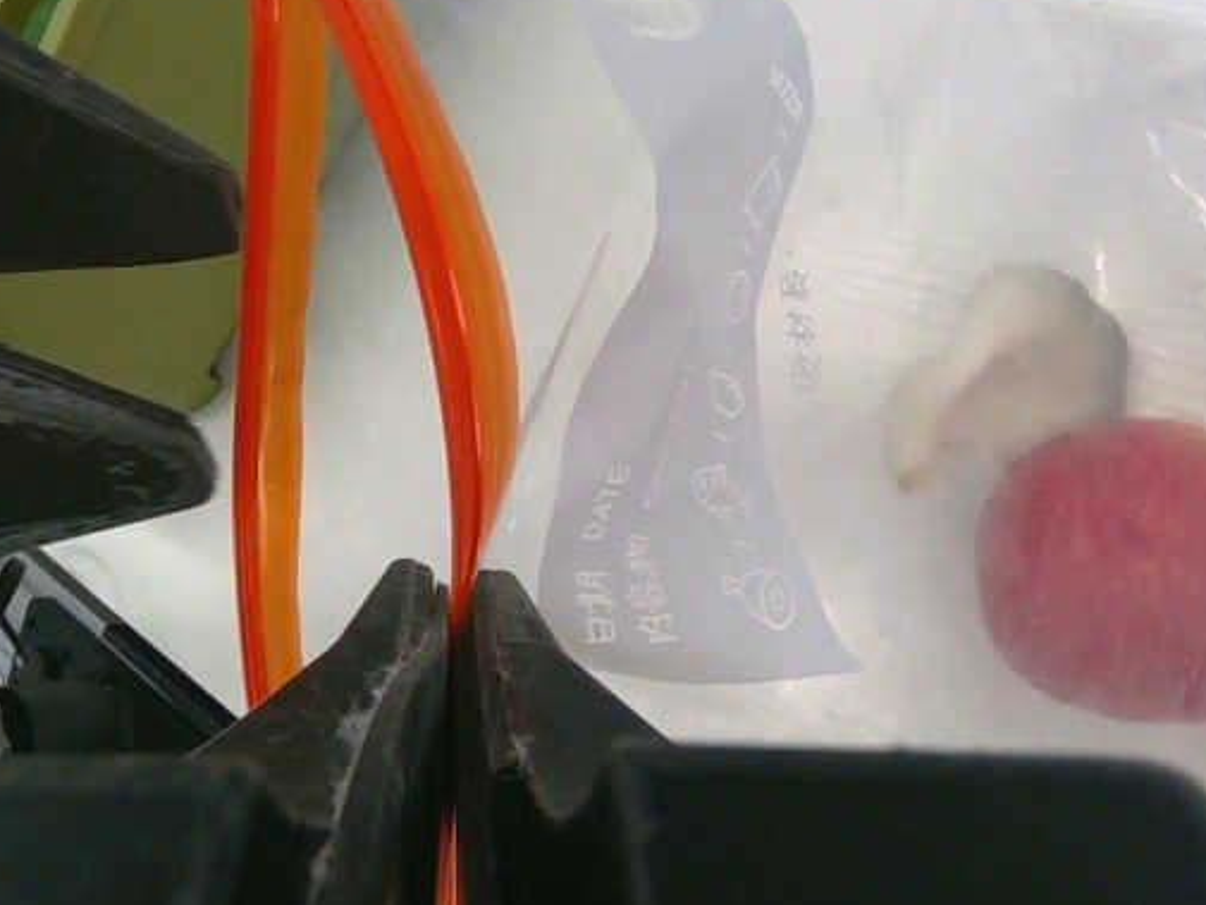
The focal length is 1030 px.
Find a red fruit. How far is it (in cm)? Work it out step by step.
Location: (1157, 555)
Opposite edges: (1142, 418), (1169, 720)
Size in the image = sqrt((1169 - 1142)^2 + (720 - 418)^2) = 303 px
Physical size: about 8.3 cm
Depth = focal length * physical size / size in the image = 1030 * 8.3 / 303 = 28.2 cm
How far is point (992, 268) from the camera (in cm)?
31.2
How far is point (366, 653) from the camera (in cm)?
10.7
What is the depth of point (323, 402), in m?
0.452
